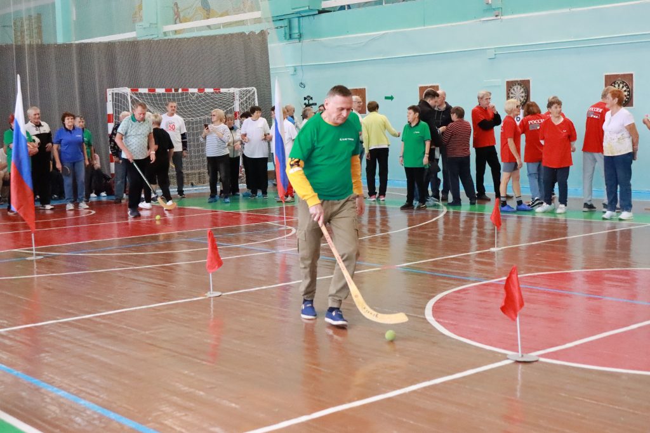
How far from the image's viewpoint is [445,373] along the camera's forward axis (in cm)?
489

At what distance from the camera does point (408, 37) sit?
61.9 feet

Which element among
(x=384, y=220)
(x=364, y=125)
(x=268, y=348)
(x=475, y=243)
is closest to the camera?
(x=268, y=348)

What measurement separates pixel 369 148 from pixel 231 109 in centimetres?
638

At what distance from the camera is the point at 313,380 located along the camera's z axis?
15.9ft

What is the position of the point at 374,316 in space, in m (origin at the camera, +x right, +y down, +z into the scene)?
(0.36, 0.72, 5.91)

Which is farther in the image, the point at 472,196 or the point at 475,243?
the point at 472,196

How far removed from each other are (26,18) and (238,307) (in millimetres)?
12729

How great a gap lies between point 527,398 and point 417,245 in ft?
18.7

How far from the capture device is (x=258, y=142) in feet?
54.4

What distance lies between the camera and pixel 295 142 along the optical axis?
604cm

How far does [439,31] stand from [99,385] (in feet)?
48.8

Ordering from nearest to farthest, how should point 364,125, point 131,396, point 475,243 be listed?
point 131,396 < point 475,243 < point 364,125

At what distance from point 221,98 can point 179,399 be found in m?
16.3

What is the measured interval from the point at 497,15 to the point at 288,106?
491cm

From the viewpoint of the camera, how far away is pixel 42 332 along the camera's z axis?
20.3 ft

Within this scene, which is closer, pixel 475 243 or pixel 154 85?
pixel 475 243

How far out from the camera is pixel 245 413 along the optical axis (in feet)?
14.1

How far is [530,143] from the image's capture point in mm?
13523

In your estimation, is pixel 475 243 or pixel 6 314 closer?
pixel 6 314

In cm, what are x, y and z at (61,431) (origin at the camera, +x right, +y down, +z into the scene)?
(-132, 108, 409)

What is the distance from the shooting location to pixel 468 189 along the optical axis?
46.4 feet

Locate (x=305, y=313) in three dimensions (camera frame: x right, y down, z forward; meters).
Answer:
(-0.15, 0.76, 6.41)
